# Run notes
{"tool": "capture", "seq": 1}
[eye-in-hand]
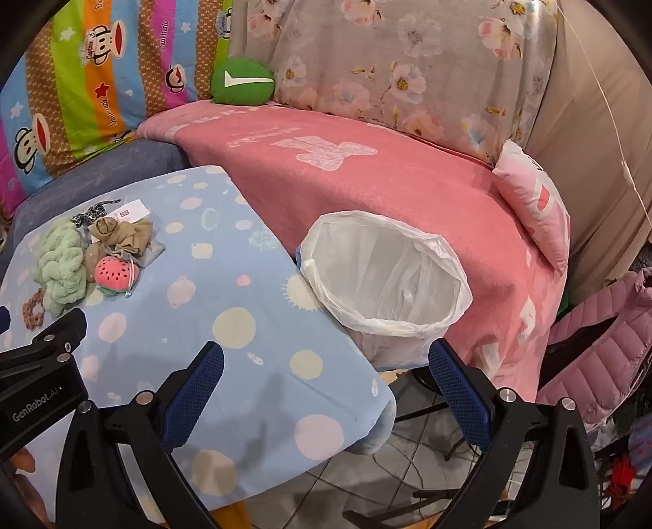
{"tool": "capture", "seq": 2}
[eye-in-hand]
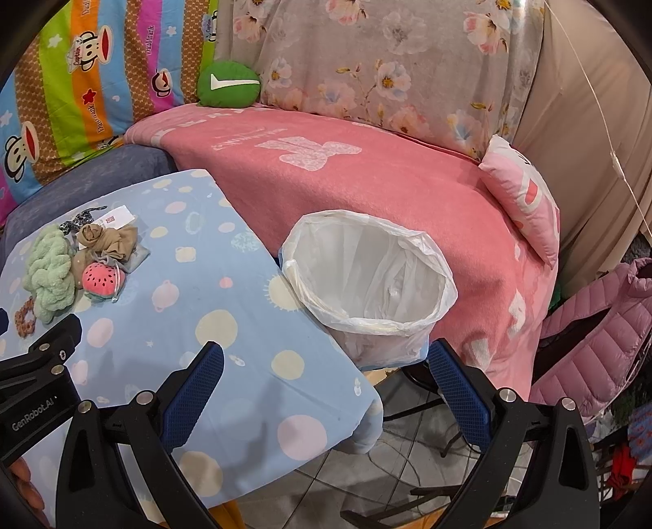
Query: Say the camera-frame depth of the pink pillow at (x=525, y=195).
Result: 510 millimeters.
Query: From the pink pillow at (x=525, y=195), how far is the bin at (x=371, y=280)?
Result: 509 millimeters.
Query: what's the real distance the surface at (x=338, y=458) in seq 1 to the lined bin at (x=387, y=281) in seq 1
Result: 705 millimeters.
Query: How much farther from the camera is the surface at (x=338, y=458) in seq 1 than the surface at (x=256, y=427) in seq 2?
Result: 543 millimeters.
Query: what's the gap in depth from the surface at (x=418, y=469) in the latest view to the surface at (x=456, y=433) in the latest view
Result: 111 millimeters.
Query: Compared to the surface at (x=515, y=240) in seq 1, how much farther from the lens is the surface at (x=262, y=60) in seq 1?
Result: 524 millimeters.
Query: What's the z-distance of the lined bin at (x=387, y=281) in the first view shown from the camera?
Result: 509 millimeters.
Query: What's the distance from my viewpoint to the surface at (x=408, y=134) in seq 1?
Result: 934 millimeters.
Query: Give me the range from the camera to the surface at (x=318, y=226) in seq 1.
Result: 391 millimeters.
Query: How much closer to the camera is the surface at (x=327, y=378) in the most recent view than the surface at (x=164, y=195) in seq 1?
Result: 193 millimeters.
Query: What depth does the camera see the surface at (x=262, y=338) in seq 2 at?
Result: 268 millimeters.
